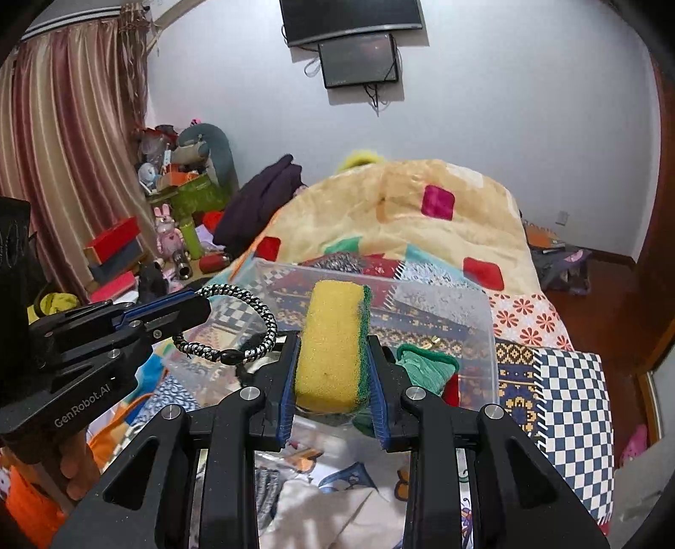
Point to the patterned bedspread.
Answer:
(569, 394)

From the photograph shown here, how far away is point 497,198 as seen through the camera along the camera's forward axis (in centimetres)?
61.7

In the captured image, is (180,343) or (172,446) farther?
(180,343)

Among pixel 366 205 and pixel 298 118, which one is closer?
pixel 366 205

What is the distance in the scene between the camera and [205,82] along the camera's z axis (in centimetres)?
128.3

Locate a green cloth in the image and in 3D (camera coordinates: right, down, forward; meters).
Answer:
(426, 366), at (0.070, 0.071, 0.187)

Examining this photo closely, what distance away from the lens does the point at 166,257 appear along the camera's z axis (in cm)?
99.7

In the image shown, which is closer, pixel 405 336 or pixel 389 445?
pixel 389 445

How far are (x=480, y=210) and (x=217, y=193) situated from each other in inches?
62.54

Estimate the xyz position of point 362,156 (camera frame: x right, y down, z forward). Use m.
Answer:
(0.149, -0.681, 1.403)

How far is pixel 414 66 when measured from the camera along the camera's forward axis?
39.35 inches

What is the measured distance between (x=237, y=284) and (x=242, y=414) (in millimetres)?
213

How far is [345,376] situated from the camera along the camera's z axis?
0.312 feet

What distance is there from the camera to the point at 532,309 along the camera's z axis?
0.36 metres

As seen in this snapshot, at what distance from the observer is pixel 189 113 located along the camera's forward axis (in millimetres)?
1456

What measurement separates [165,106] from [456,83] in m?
2.06

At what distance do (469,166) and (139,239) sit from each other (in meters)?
1.75

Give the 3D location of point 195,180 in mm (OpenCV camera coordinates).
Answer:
(-890, -600, 1415)

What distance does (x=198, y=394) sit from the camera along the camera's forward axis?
0.20 meters
